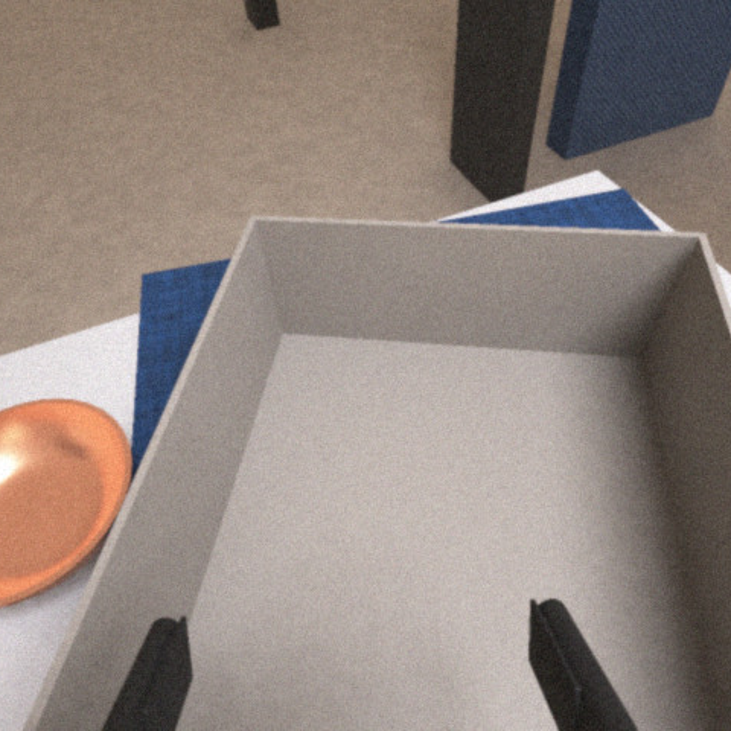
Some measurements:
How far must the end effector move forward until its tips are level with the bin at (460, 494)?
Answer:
13.4 centimeters
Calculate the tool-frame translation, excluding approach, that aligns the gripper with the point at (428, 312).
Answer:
right: 4.1 centimeters; up: 4.5 centimeters
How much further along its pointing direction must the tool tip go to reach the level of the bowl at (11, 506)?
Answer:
14.7 centimeters
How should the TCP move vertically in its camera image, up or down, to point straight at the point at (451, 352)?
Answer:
up
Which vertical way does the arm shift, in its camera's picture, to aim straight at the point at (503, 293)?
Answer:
up
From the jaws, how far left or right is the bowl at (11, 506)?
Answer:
left: 16.0 centimeters
